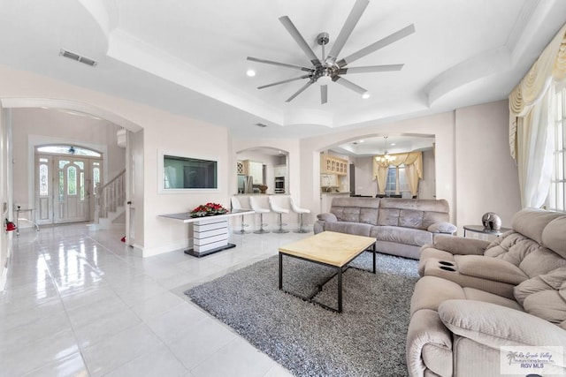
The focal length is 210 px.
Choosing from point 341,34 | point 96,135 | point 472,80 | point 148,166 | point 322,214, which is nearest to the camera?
point 341,34

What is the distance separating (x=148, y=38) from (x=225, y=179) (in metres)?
2.88

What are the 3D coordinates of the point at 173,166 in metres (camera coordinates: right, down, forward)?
(-2.07, -0.42, 3.97)

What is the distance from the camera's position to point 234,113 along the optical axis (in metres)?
3.92

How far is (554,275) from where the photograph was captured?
46.9 inches

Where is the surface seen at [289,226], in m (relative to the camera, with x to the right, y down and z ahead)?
(0.19, 1.10, 6.04)

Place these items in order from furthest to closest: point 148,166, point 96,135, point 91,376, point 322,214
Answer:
point 96,135 → point 322,214 → point 148,166 → point 91,376

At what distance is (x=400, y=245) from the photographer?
11.2 ft

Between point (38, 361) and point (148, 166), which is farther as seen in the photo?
point (148, 166)

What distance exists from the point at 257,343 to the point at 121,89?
3.63 meters

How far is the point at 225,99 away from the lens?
11.4 ft

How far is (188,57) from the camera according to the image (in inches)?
107

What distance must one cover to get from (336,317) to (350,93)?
11.7ft

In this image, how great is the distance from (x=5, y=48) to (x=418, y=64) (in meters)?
4.75

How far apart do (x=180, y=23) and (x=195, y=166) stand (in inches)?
101

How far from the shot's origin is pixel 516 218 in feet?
6.65

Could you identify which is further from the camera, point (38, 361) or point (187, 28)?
point (187, 28)

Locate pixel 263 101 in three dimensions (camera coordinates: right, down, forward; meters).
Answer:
(-0.38, -1.73, 4.19)

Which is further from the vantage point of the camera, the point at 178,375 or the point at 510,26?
the point at 510,26

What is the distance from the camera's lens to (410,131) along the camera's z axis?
443cm

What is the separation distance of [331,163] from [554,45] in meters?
5.52

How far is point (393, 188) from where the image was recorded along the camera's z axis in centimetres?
873

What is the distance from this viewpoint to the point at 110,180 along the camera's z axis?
21.1ft
